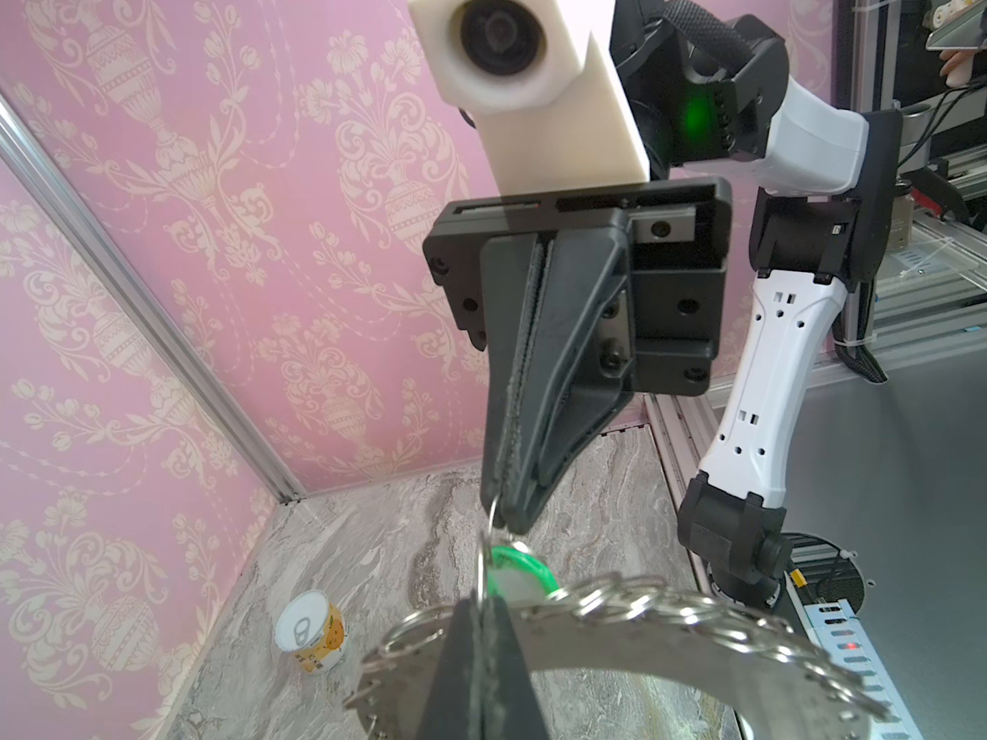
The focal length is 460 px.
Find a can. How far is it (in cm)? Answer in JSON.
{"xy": [307, 633], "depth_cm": 58.3}
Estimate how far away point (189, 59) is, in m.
0.565
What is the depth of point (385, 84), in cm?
56.2
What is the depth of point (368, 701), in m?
0.110
